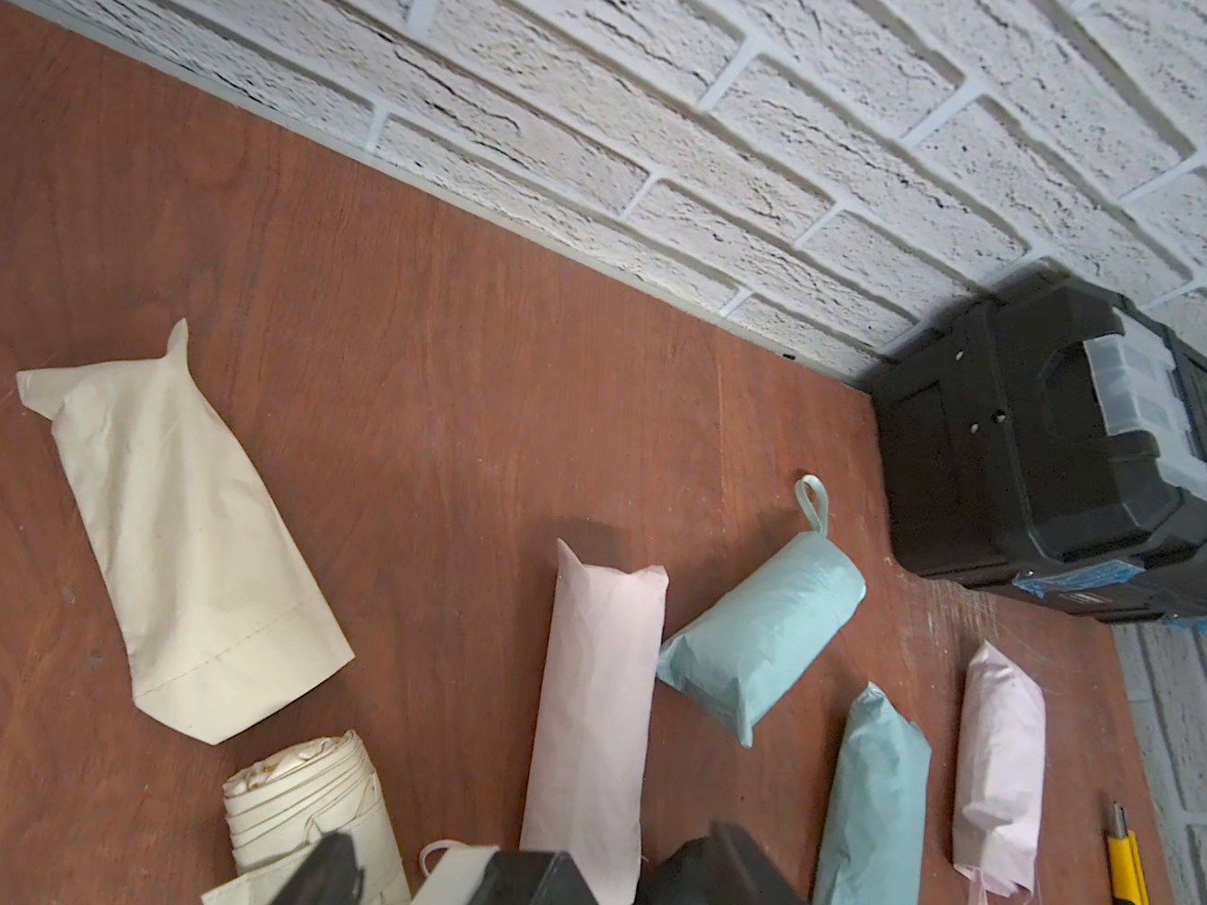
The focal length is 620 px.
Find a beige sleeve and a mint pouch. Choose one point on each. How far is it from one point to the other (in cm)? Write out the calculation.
Beige sleeve: pixel (188, 544), depth ~ 26.5 cm
Mint pouch: pixel (769, 627), depth ~ 38.6 cm
Gap across the image ~ 30.0 cm
Depth gap = 38.6 - 26.5 = 12.1 cm
Straight-line distance = sqrt(gap across the image**2 + depth gap**2) = sqrt(30.0**2 + 12.1**2) = 32.3 cm
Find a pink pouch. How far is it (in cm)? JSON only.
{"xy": [590, 714], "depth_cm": 32.6}
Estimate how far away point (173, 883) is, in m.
0.264
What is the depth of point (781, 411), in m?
0.526
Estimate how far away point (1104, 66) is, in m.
0.355
